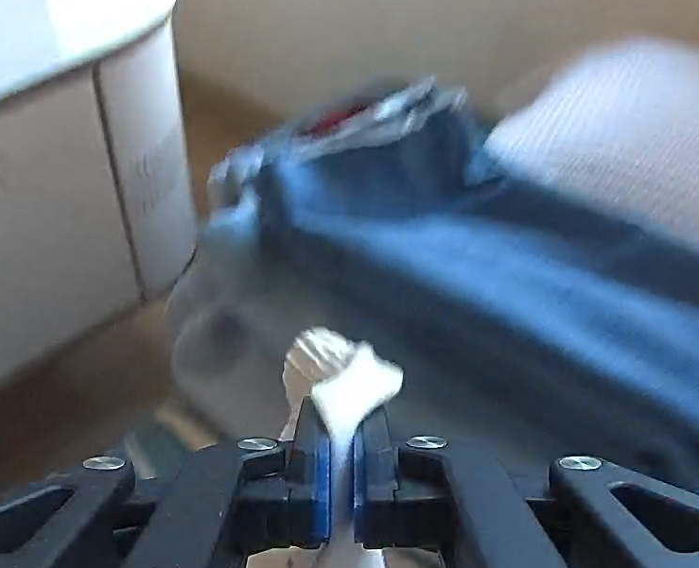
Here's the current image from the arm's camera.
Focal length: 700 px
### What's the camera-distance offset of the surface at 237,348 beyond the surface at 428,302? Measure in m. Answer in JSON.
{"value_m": 0.072}

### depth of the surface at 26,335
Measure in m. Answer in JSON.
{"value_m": 0.543}

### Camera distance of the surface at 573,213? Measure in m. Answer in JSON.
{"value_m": 0.283}

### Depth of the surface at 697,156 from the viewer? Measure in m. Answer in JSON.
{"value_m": 0.373}

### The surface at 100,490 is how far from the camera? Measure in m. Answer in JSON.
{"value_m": 0.082}

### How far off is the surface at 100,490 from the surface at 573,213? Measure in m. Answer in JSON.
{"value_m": 0.243}

